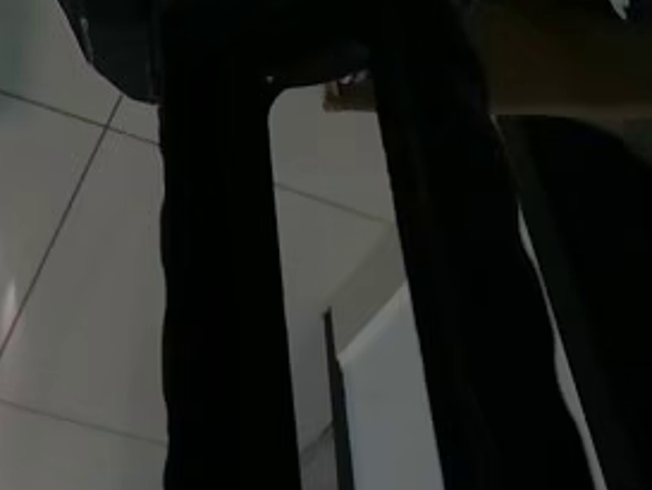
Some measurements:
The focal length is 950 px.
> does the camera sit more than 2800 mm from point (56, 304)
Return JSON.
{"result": false}
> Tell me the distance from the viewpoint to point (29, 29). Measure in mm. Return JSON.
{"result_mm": 857}
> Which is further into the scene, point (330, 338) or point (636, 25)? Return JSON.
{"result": "point (330, 338)"}
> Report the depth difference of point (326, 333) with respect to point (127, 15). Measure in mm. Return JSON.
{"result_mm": 1081}
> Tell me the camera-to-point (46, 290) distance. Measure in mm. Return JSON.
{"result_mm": 1118}
